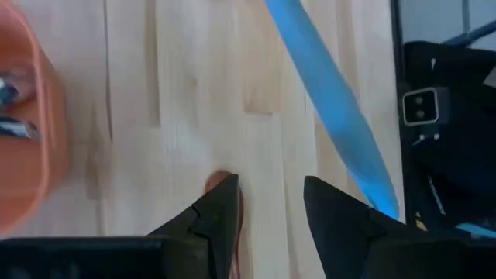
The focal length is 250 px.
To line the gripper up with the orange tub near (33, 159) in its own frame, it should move 19.4 cm to the left and 3.0 cm down.
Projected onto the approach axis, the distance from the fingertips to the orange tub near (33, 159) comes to 9.5 cm.
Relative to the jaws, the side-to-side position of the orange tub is 19.4 cm to the left.
